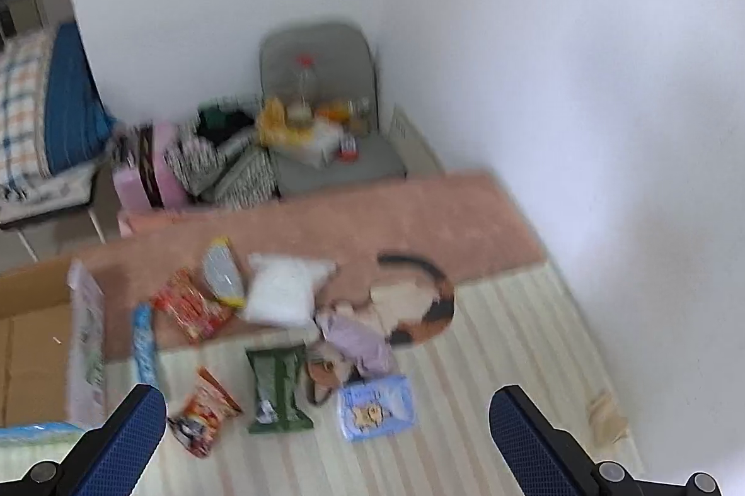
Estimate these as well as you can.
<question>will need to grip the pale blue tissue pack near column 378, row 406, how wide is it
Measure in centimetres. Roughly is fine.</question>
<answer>Just about 10 cm.</answer>
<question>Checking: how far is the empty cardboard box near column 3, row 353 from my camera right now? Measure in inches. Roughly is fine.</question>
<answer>20 in or so.</answer>
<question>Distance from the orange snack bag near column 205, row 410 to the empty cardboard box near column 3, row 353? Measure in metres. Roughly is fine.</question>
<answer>roughly 0.41 m</answer>
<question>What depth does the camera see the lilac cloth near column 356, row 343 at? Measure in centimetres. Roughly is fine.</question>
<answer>Maybe 52 cm.</answer>
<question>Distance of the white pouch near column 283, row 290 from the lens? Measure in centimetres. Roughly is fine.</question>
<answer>That's 54 cm.</answer>
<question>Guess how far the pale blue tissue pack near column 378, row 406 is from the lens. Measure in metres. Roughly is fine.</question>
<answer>Close to 0.48 m.</answer>
